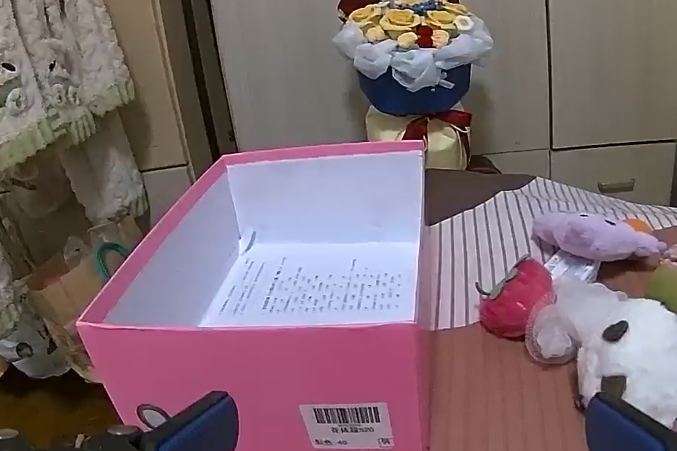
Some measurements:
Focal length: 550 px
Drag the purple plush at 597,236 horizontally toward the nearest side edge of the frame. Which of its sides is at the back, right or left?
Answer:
left
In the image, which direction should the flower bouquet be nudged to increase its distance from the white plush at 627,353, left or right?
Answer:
left
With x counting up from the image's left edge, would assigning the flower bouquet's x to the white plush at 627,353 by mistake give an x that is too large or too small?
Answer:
too small
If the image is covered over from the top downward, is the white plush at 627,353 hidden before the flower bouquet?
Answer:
no
